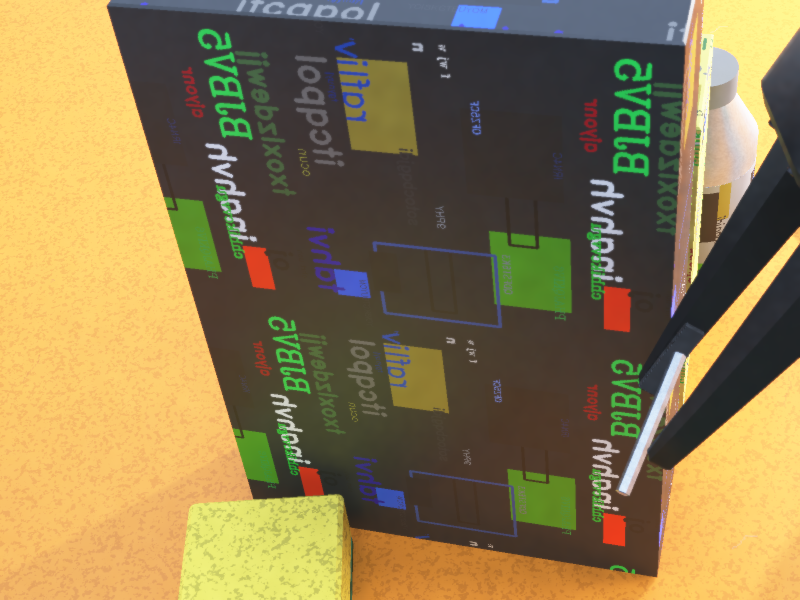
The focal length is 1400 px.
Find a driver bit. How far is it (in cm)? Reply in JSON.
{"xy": [650, 423], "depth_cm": 43.6}
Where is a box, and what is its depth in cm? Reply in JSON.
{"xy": [434, 250], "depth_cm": 47.5}
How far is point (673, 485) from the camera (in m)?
0.614
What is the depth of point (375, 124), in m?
0.441
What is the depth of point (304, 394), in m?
0.553
